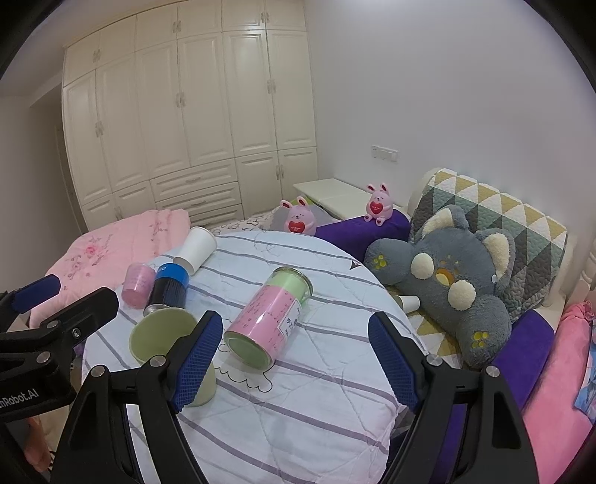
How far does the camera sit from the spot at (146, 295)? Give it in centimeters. 35.1 cm.
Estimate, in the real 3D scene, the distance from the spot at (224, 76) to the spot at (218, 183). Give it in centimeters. 98.0 cm.
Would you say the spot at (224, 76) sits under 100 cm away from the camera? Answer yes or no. No.
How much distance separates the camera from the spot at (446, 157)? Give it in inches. 33.5 in.
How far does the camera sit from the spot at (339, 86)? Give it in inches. 54.0 in.
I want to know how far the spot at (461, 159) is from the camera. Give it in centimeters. 77.0 cm.
